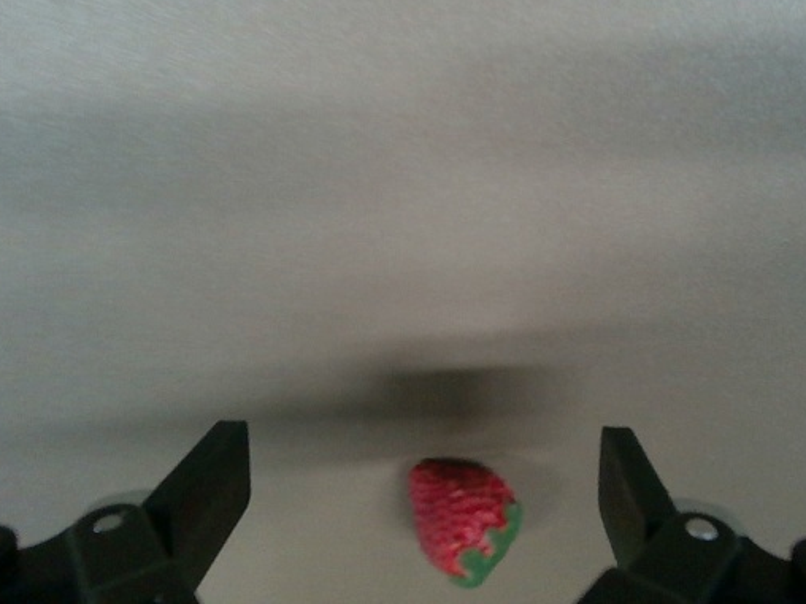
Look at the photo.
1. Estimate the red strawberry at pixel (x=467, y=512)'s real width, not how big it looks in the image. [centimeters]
3.6 centimeters
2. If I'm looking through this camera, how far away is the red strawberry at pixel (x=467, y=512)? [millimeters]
175 millimeters
